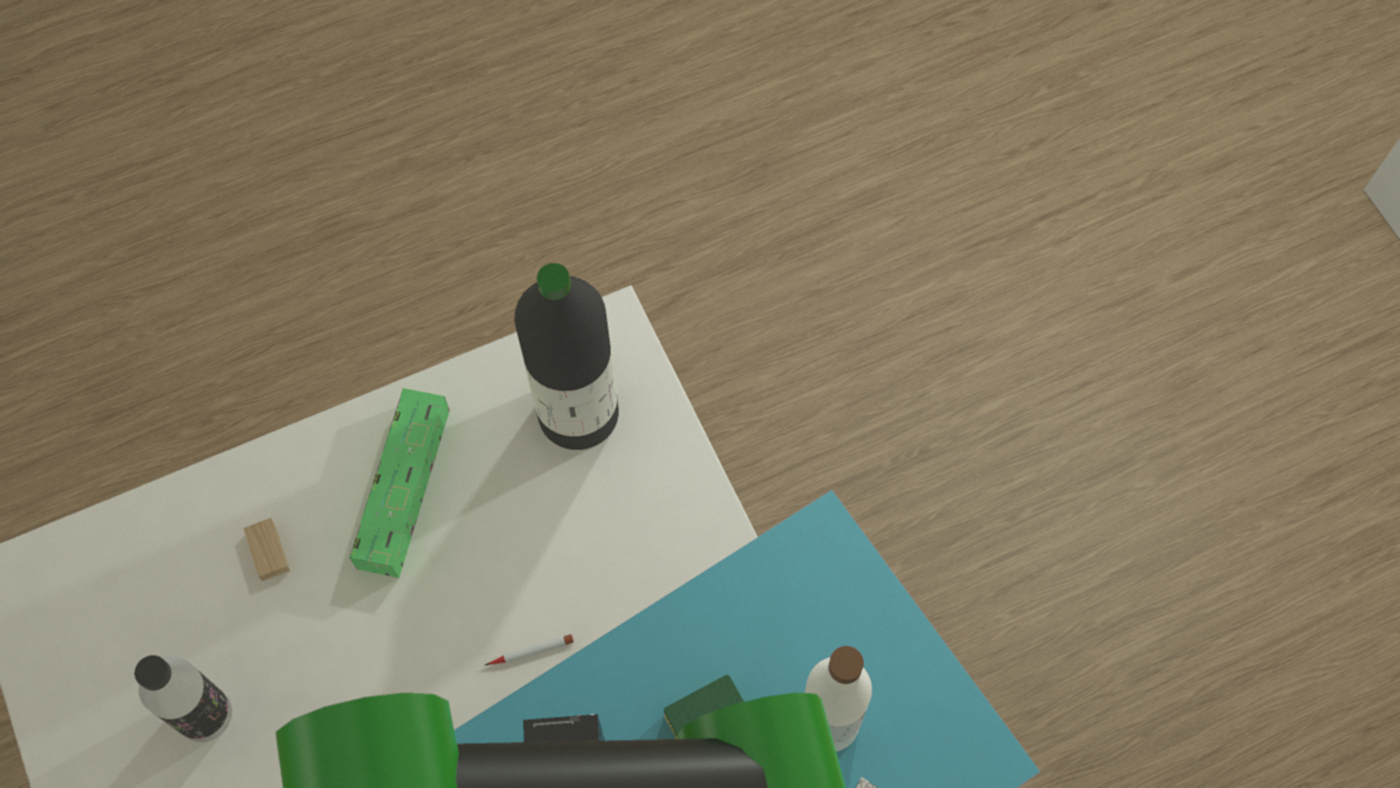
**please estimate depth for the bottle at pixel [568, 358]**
5.1 ft

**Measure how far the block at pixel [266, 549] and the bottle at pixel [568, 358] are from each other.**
1.3 ft

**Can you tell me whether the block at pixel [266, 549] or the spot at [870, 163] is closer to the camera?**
the block at pixel [266, 549]

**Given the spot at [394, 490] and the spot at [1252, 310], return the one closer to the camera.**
the spot at [394, 490]

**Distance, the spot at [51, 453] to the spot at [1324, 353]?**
6.4 ft

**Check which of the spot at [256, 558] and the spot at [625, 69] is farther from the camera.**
the spot at [625, 69]

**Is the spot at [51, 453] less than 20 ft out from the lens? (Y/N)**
Y

